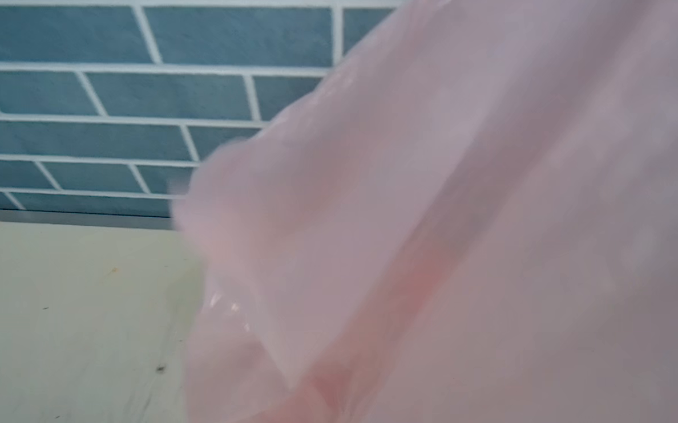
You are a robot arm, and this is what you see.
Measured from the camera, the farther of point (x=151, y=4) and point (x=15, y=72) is point (x=15, y=72).
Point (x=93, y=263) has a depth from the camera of 34 centimetres.
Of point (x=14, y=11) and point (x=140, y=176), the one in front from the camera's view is point (x=14, y=11).
